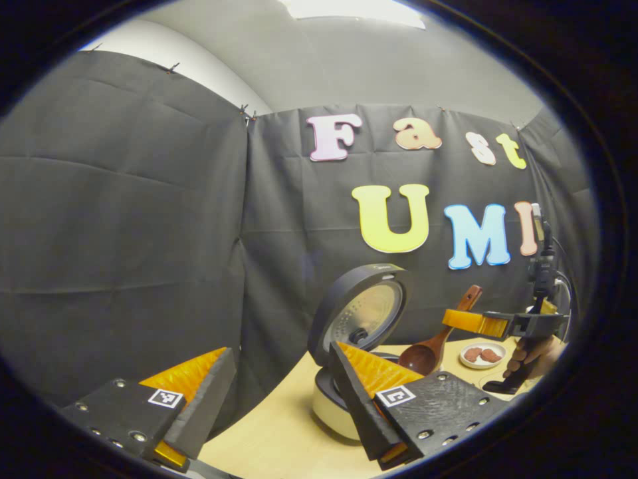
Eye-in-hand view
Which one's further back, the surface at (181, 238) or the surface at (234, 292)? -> surface at (234, 292)
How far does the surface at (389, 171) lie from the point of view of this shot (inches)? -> 37.1
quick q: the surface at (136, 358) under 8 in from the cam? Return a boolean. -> False
